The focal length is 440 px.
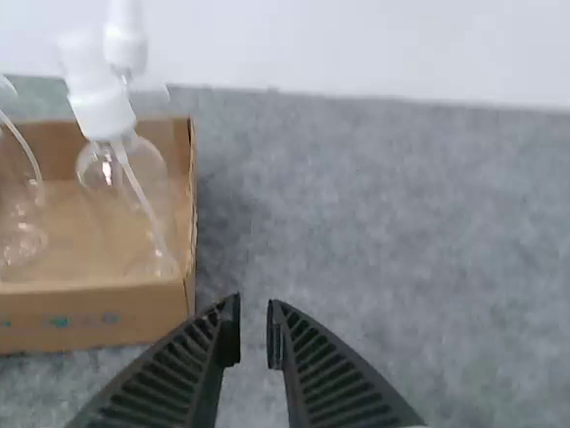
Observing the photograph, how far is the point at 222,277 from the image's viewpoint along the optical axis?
0.27 metres

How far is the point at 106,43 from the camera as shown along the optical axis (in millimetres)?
240

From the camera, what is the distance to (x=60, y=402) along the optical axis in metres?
0.22

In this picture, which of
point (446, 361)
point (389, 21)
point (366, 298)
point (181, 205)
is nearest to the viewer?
point (446, 361)

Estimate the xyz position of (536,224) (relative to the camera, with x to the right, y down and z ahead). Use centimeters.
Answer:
(18.1, 0.8, 31.9)

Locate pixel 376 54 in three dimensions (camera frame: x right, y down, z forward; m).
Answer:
(0.089, -0.155, 0.431)

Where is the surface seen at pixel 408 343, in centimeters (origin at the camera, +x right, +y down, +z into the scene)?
(6.9, 7.2, 24.4)

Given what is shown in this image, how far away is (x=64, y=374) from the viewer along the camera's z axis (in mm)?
226

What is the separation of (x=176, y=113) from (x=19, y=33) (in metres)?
0.18

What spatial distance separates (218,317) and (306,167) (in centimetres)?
25.3

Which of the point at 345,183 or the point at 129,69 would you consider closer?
the point at 129,69

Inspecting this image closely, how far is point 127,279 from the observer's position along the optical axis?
20.1 centimetres

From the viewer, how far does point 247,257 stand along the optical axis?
286 mm

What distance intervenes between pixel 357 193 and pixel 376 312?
0.11m

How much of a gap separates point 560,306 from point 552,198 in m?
0.11

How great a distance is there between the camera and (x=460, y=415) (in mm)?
215

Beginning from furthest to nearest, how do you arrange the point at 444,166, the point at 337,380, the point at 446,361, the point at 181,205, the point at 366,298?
the point at 444,166 → the point at 181,205 → the point at 366,298 → the point at 446,361 → the point at 337,380

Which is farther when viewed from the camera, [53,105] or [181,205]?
[53,105]

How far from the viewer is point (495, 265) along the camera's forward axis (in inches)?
11.32

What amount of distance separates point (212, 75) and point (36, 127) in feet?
0.65

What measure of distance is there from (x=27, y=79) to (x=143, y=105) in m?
0.14

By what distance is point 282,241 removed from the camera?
0.975ft
